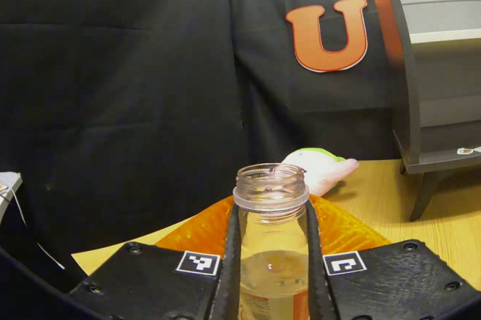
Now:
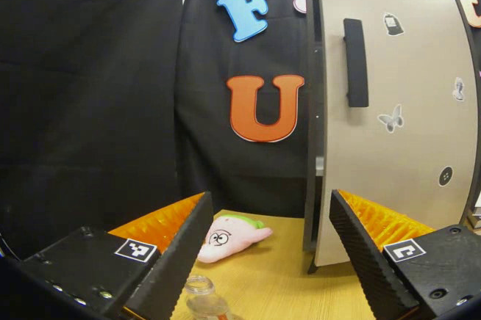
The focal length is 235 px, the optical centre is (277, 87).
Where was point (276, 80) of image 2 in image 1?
[337, 5]
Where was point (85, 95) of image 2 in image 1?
[136, 45]
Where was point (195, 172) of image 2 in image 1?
[262, 120]
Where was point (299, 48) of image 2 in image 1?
out of view
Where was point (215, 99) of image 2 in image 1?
[276, 35]
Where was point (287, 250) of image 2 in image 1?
[377, 193]
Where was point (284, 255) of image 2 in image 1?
[375, 198]
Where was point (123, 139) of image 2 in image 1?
[180, 86]
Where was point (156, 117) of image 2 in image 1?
[215, 62]
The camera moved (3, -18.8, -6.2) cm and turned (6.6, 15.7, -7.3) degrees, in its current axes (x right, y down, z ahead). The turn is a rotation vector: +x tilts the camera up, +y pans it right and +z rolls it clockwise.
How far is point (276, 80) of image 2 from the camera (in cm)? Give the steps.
Match in image 1: (337, 5)
Lens distortion: too large to triangulate
Estimated depth ≈ 89.8 cm
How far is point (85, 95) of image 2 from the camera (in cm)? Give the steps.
Match in image 1: (136, 45)
Lens distortion: too large to triangulate
Estimated depth ≈ 60.2 cm
